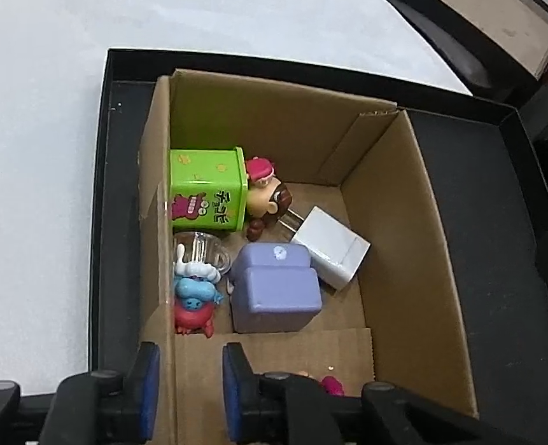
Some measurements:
(1) Check whether the camera can see a cardboard box.
Solution: Yes.
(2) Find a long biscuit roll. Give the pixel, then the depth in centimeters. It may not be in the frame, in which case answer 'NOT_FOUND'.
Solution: NOT_FOUND
(3) Of the two, the black tray at pixel column 510, row 224 and the surface at column 458, row 391, which one is farther back? It may not be in the frame, in which case answer 'NOT_FOUND'.
Solution: black tray at pixel column 510, row 224
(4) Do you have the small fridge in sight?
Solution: No.
(5) Please report the distance between the lens and the surface at column 48, row 208. Use centimeters. Number only.
Solution: 29.4
(6) Locate the white charger with one point. It may not be in the frame, in which case answer 'NOT_FOUND'.
Solution: column 331, row 246
